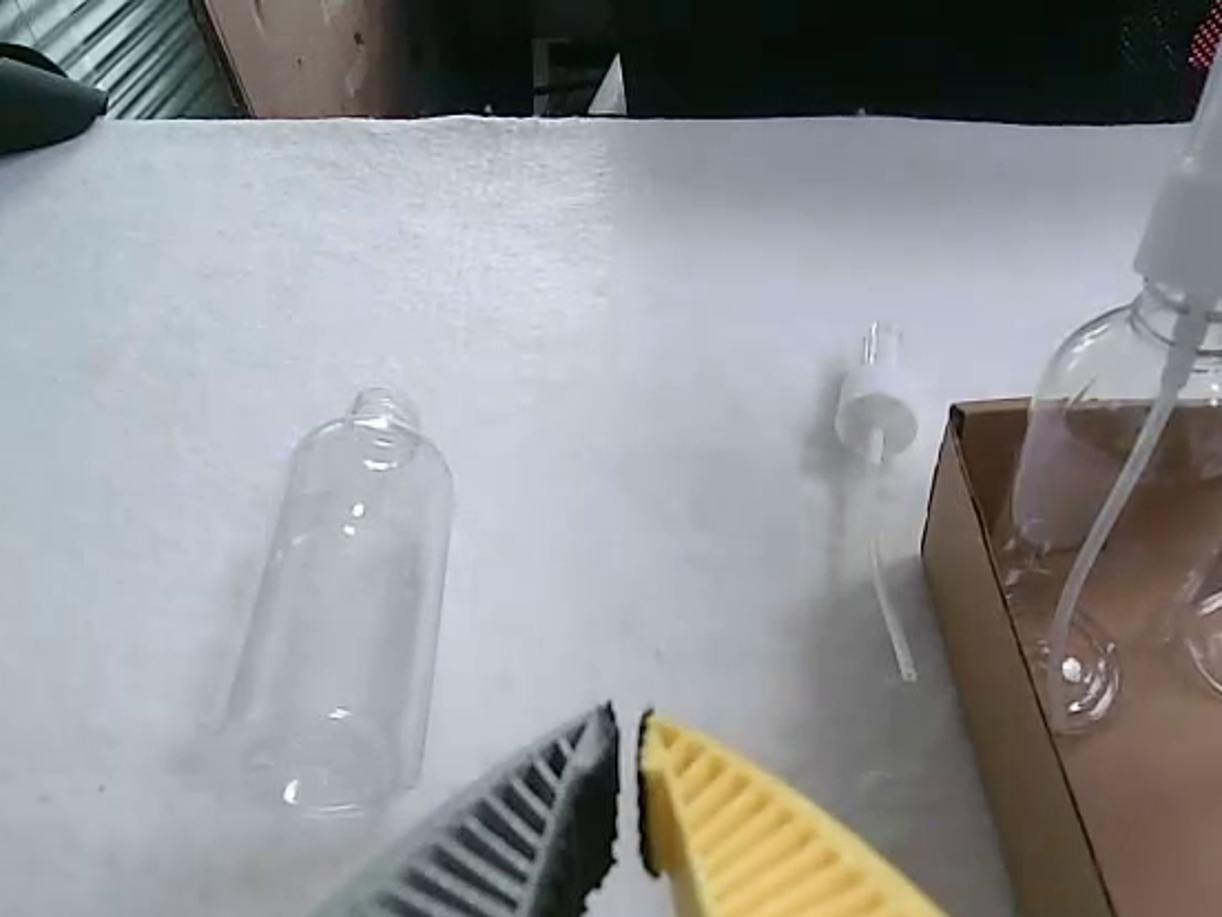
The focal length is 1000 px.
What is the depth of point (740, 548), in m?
0.270
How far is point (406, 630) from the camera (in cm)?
25.2
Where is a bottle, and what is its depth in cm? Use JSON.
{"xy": [328, 698], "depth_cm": 23.9}
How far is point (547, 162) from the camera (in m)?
0.414
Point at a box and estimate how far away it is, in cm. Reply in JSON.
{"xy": [1200, 847], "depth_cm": 21.1}
